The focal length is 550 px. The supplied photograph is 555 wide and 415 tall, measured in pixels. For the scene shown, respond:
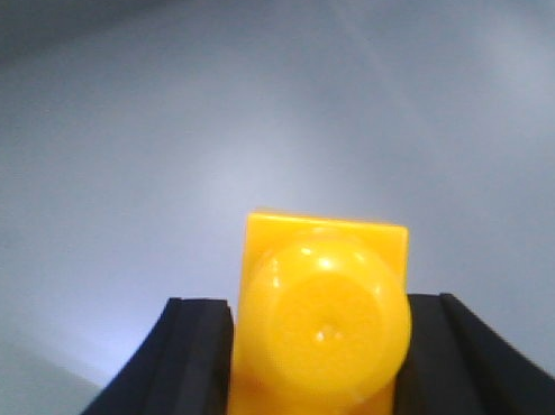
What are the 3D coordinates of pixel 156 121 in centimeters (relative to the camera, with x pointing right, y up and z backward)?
(-26.6, 19.1, -125.5)

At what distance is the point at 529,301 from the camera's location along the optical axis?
1176mm

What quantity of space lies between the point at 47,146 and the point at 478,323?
1230 millimetres

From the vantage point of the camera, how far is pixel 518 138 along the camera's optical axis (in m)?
1.33

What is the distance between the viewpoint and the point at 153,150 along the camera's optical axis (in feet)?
4.03

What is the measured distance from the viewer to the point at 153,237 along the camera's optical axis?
1152mm

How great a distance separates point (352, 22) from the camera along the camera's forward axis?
1.42 meters

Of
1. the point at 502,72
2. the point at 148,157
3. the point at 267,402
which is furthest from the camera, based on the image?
the point at 502,72

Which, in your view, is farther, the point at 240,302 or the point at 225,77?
the point at 225,77

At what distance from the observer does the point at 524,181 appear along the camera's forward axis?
4.217ft

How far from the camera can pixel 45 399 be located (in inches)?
40.25

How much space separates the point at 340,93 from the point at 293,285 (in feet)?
4.19

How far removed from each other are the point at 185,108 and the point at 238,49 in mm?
209

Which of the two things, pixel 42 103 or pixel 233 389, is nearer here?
pixel 233 389

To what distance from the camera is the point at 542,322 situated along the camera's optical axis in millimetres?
1161

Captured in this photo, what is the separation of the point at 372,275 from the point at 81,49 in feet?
4.44

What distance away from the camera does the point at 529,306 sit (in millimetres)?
1171

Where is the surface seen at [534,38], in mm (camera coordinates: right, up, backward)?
(686, 453, -1459)

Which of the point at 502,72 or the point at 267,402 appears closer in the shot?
the point at 267,402

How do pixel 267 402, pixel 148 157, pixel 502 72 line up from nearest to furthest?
pixel 267 402, pixel 148 157, pixel 502 72

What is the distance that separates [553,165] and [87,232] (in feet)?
3.48

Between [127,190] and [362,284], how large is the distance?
113.7 cm

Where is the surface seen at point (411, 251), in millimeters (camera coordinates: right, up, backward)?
(287, -95, -1186)
